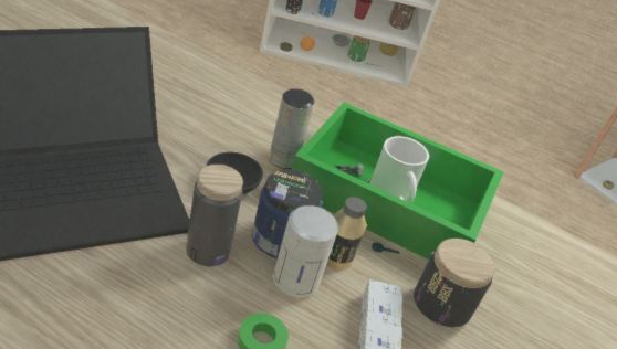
1. Give me the range from the camera to the jar at (281,205).
0.903 metres
2. Depth check: which is nearer the camera, the laptop at (56,141) or point (272,320)?
point (272,320)
3. I want to know how far the mug at (398,171) is from the bottle at (347,234).
0.182 metres
4. please estimate depth for point (74,36)
1.014 metres
5. How far from the jar at (281,205) is the laptop at (56,141)?
0.390 metres
